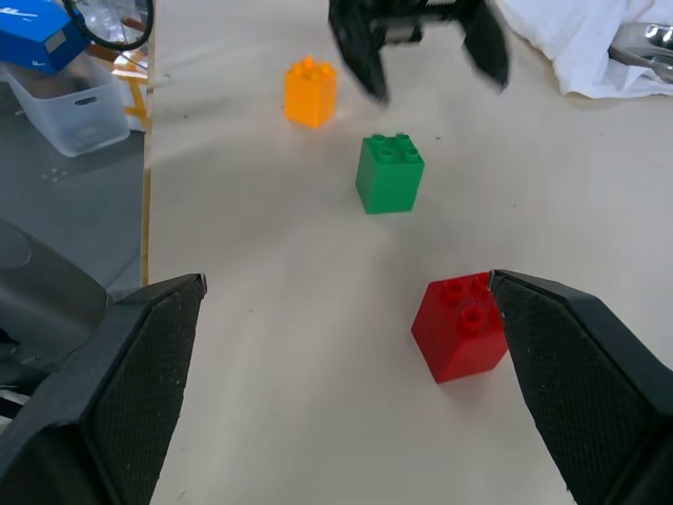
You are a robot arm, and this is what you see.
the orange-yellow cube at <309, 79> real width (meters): 0.039
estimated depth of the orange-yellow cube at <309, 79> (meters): 0.305
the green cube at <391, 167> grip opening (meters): 0.041
